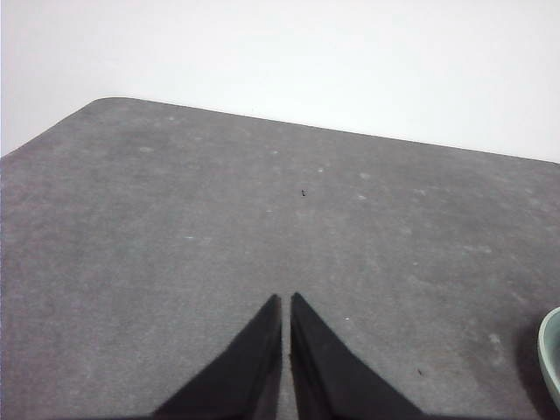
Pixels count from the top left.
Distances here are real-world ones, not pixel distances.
Q1. Can you estimate how far the point at <49, 123> is from the point at <463, 395>? Round it.
A1. ~75 centimetres

Q2. Give me the range from the camera to the point at <535, 198>. Round it.
A2. ~60 centimetres

Q3. Compute the norm of the vector from the point at <452, 154> to the point at <535, 198>. Round it.
A3. ~16 centimetres

Q4. Is the point at <49, 123> less than 100 centimetres out from the lens?
A4. yes

